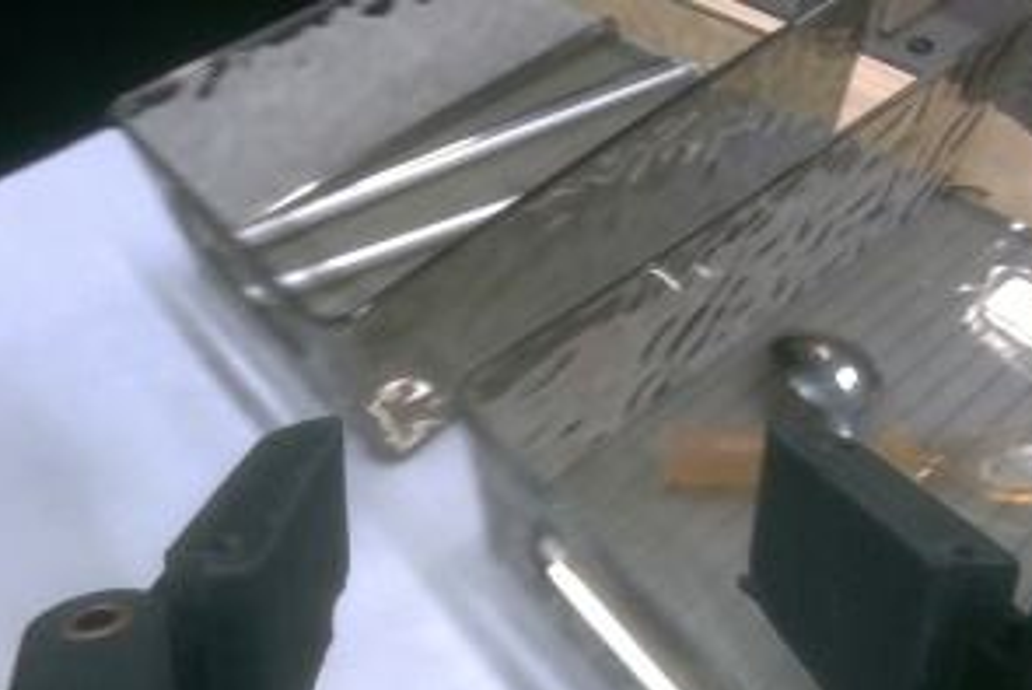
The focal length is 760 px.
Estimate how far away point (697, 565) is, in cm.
23.4
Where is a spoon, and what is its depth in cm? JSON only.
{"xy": [830, 373], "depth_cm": 26.4}
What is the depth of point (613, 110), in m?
0.370
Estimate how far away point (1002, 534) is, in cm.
23.2
